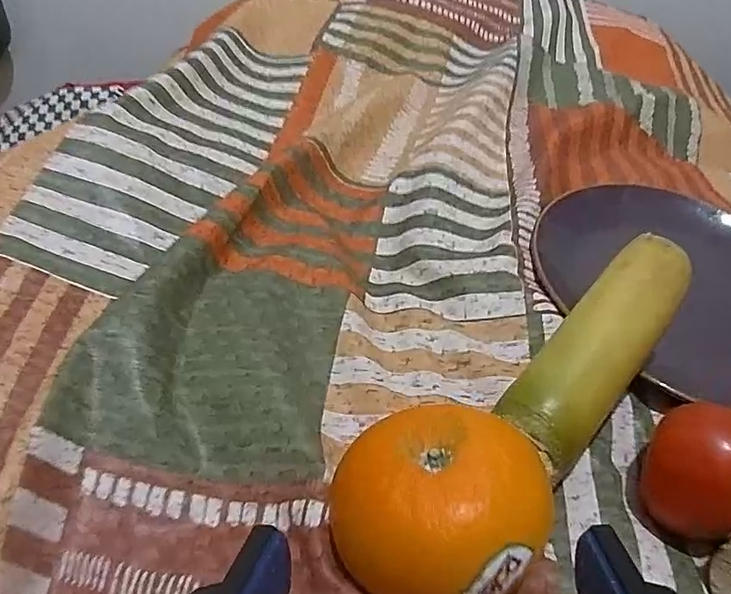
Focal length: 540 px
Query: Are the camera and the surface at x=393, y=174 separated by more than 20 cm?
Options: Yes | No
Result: Yes
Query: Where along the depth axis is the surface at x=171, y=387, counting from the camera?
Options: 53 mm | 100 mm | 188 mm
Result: 188 mm
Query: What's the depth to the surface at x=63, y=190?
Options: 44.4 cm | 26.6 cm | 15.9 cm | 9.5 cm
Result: 26.6 cm
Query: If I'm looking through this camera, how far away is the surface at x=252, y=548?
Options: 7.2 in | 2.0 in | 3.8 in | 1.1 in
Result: 3.8 in
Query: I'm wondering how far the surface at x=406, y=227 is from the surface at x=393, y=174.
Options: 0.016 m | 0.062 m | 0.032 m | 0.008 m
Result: 0.062 m
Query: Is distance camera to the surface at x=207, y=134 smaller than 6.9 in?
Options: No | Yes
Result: No
